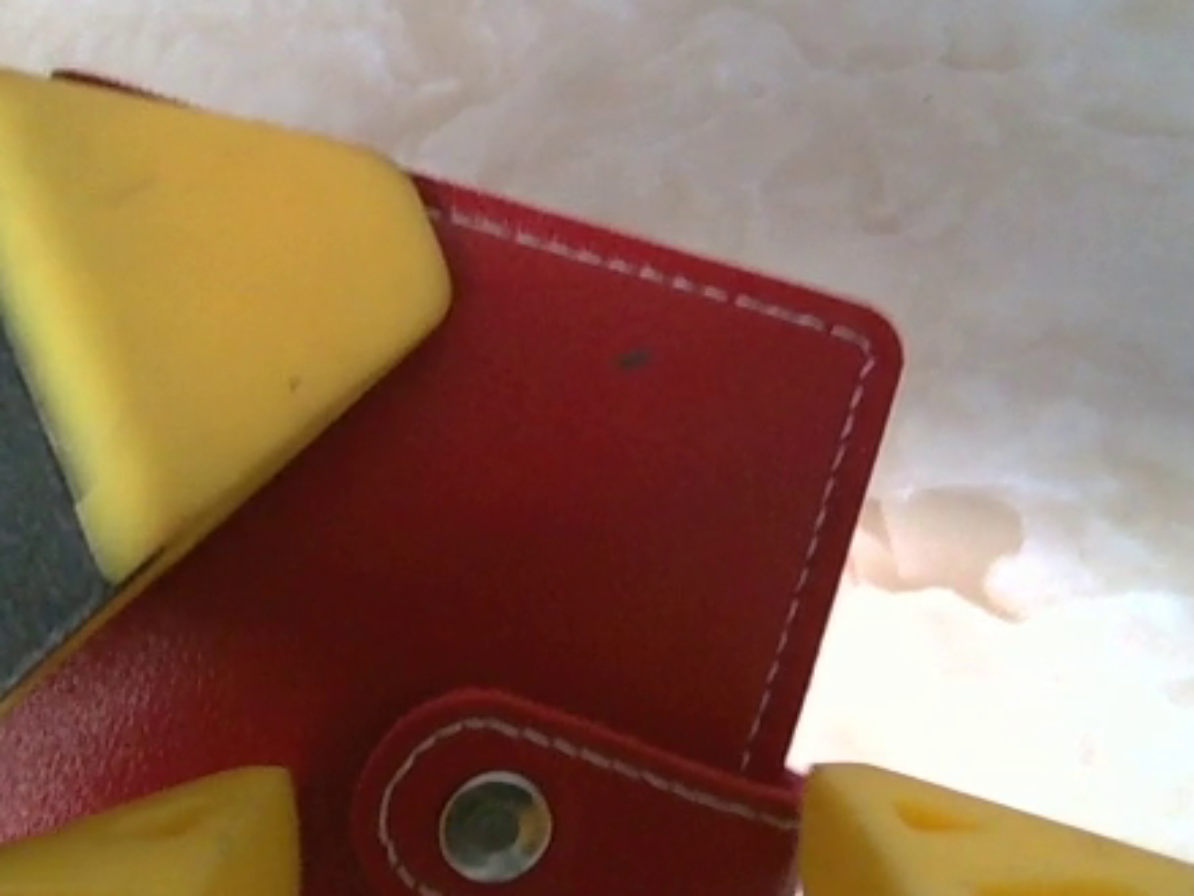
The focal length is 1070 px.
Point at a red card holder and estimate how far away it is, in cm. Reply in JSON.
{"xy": [552, 566], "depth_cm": 9.4}
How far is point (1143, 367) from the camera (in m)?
0.23
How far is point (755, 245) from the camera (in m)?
0.27
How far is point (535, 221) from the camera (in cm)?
9.4
